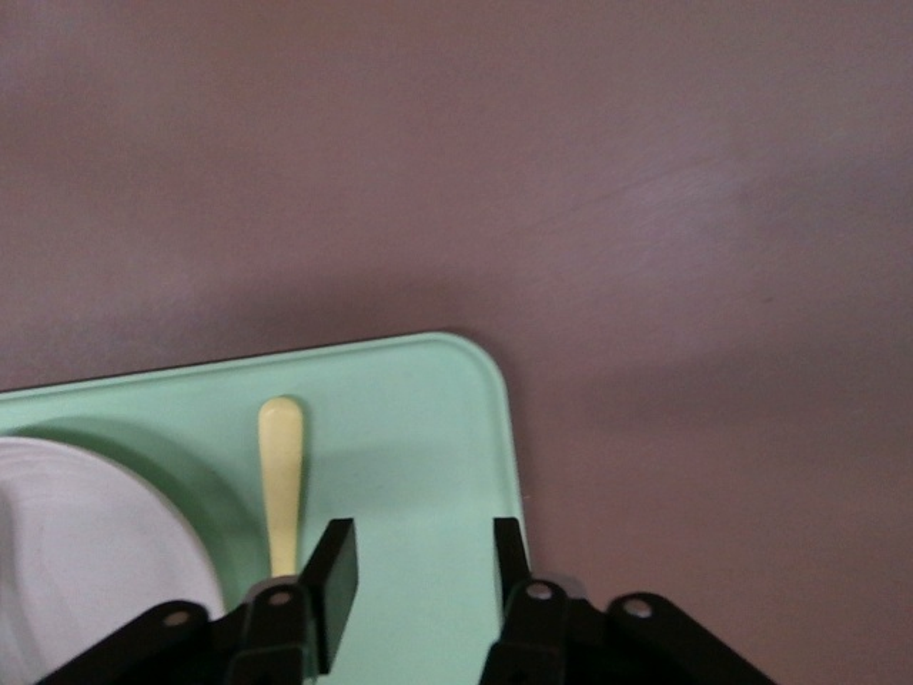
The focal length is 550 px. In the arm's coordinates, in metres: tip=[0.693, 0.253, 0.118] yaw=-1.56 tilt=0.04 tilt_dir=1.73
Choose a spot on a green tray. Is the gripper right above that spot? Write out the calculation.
Green tray: at (410, 448)
Where the gripper would land: (446, 433)
Error right in the picture: about -0.019 m
Error up in the picture: about -0.008 m
Picture right, in the arm's axes = (cos(yaw), sin(yaw)) = (cos(-1.56), sin(-1.56)) = (0.011, -1.000)
Picture up, in the arm's axes = (-sin(yaw), cos(yaw)) = (1.000, 0.011)
Move = error right * picture right + error up * picture up = -0.019 * (0.011, -1.000) + (-0.008) * (1.000, 0.011) = (-0.008, 0.019) m
Target = tip + move = (0.693, 0.253) + (-0.008, 0.019) = (0.685, 0.272) m
Distance to move = sqrt((-0.008)^2 + 0.019^2) = 0.021 m
Lined up (within 0.02 m)? 0.021 >= 0.02, so no
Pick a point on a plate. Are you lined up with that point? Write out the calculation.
Plate: at (96, 548)
Where the gripper would land: (446, 433)
Error right in the picture: about -0.188 m
Error up in the picture: about -0.061 m
Picture right, in the arm's axes = (cos(yaw), sin(yaw)) = (cos(-1.56), sin(-1.56)) = (0.011, -1.000)
Picture up, in the arm's axes = (-sin(yaw), cos(yaw)) = (1.000, 0.011)
Move = error right * picture right + error up * picture up = -0.188 * (0.011, -1.000) + (-0.061) * (1.000, 0.011) = (-0.063, 0.187) m
Target = tip + move = (0.693, 0.253) + (-0.063, 0.187) = (0.630, 0.440) m
Distance to move = sqrt((-0.063)^2 + 0.187^2) = 0.197 m
Lined up (within 0.02 m)? 0.197 >= 0.02, so no
